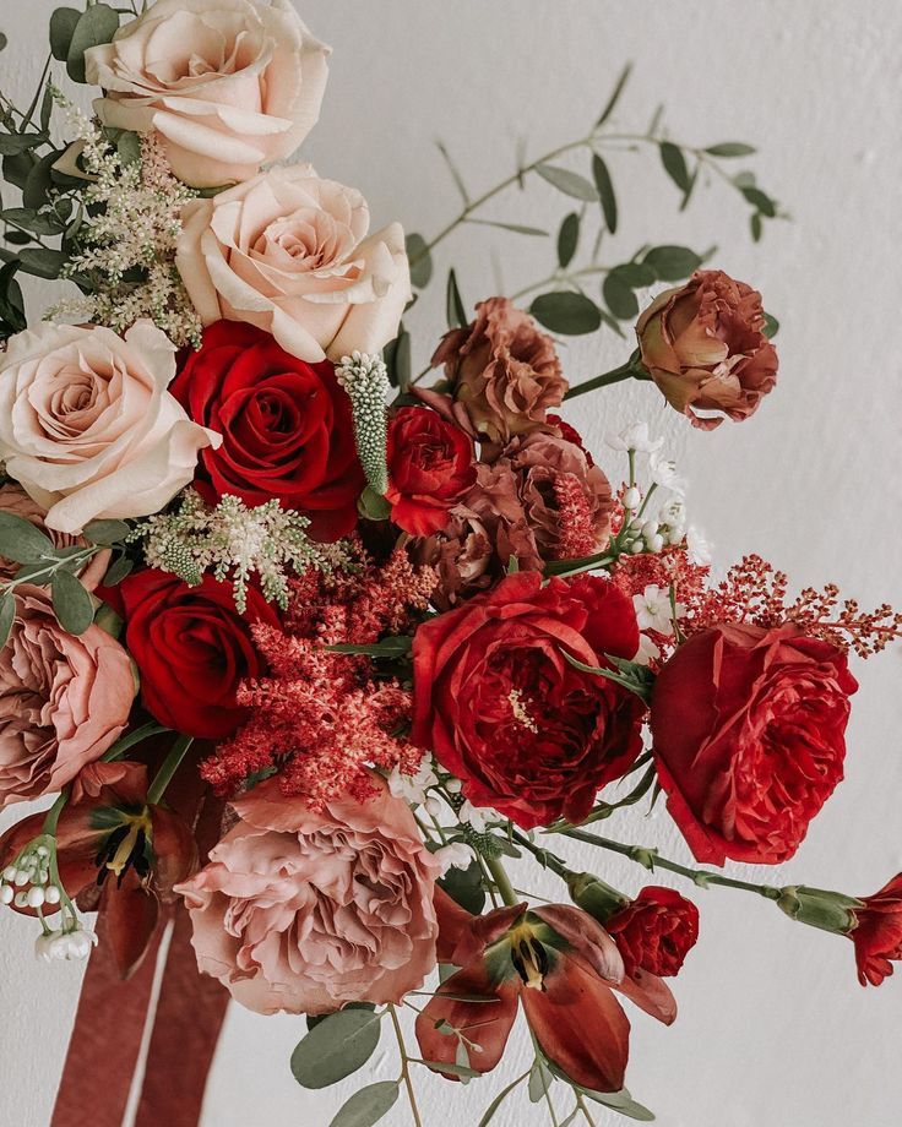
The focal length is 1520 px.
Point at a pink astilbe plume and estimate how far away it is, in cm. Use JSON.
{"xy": [329, 689], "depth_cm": 51.5}
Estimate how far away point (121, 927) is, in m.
0.564
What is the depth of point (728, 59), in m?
0.687
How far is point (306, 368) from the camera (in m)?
0.535
